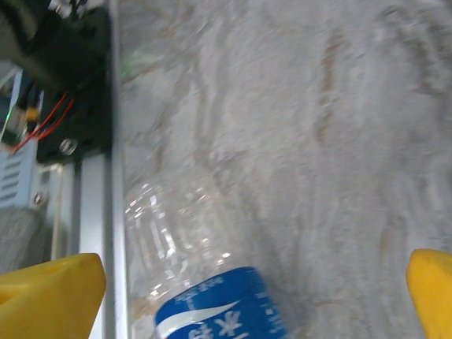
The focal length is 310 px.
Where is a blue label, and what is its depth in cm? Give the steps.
Position in the image: (228, 307)
Opposite edges: (165, 303), (272, 303)
Span in pixels = 272 − 165 = 107 px
Actual span ≈ 5.6 cm
Distance from the camera = focal length × actual span / span in pixels = 310 × 5.6 / 107 = 16.2 cm
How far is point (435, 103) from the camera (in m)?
0.24
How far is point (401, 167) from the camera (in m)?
0.22
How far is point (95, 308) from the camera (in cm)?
9.0
